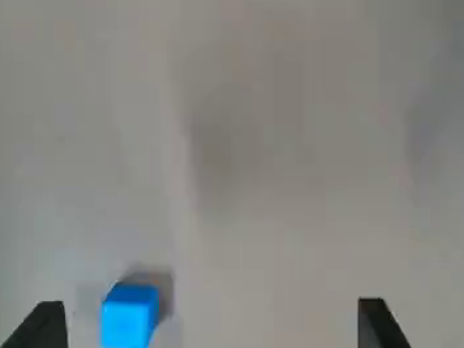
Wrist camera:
The fingertips would come level with the small blue cube after a forward move of 4.8 cm.
For the fingers to line up with the small blue cube, the hand should shift 3.8 cm to the left.
Looking through the wrist camera, the vertical separation between the gripper's forward line and the small blue cube is 2.5 cm down.
